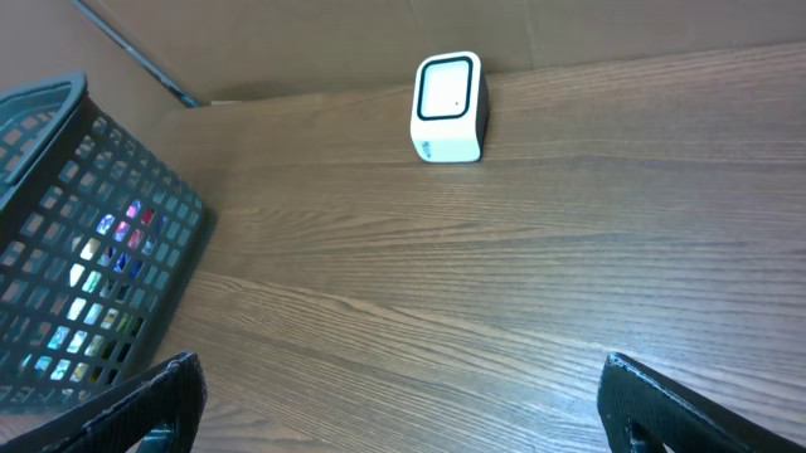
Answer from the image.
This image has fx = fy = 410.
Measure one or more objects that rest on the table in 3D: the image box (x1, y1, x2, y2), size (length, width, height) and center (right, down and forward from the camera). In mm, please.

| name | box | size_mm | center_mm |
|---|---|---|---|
| white cube device | [411, 52, 489, 162] | [114, 91, 89] | [67, -150, 545] |

